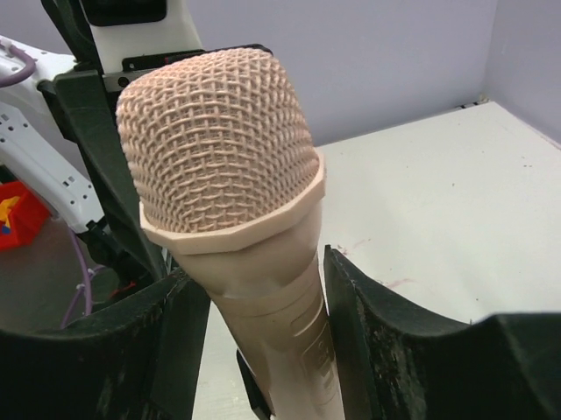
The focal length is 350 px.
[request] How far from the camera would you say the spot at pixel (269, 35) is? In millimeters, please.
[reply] 661
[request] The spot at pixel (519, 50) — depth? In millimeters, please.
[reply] 661
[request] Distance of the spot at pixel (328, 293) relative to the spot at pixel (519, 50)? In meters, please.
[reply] 0.766
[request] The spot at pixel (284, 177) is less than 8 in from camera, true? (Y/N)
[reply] Y
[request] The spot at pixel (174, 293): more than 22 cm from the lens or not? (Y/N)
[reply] N
